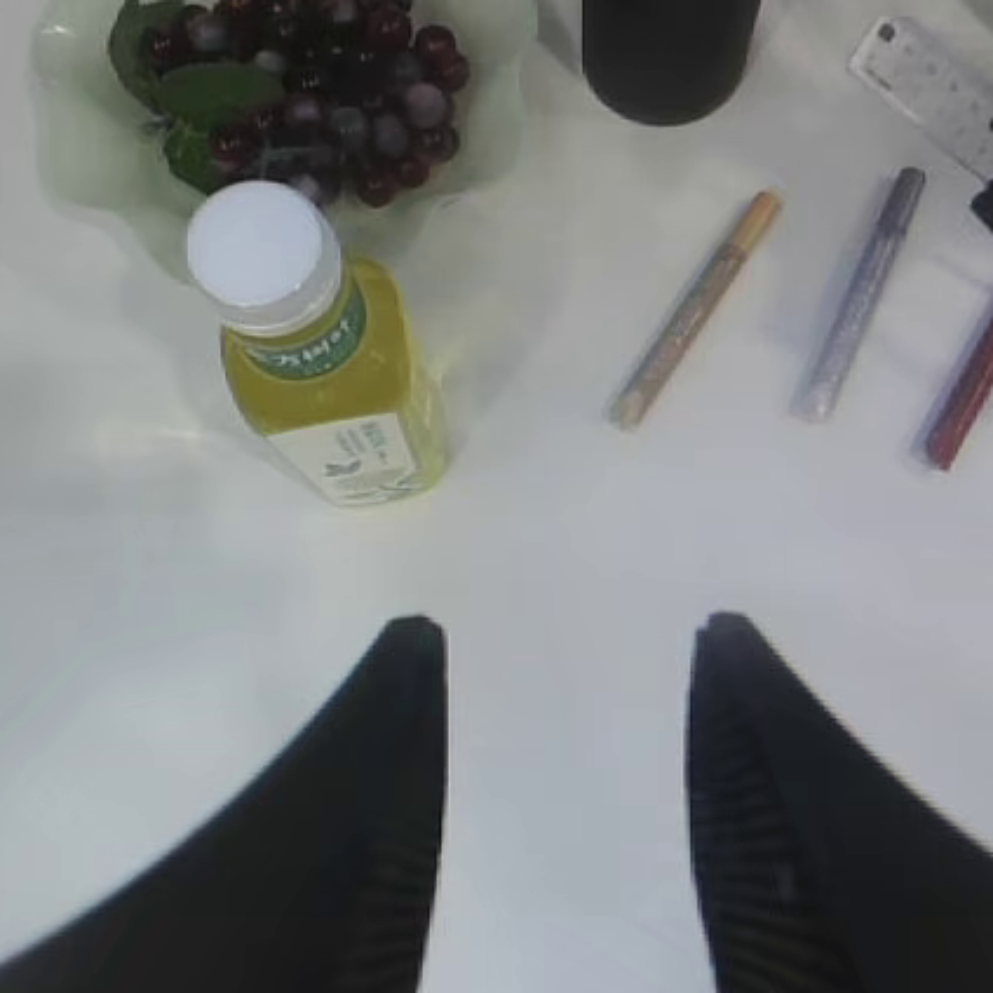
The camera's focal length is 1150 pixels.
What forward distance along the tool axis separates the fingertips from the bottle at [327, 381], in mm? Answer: 237 millimeters or so.
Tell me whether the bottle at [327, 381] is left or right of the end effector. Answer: I'd say left.
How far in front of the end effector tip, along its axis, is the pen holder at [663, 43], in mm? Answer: 408 millimeters more.
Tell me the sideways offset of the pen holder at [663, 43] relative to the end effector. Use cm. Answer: Around 4.5 centimeters to the right.
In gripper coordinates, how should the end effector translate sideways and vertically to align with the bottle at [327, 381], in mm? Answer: Move the gripper 72 millimeters to the left and 54 millimeters down.
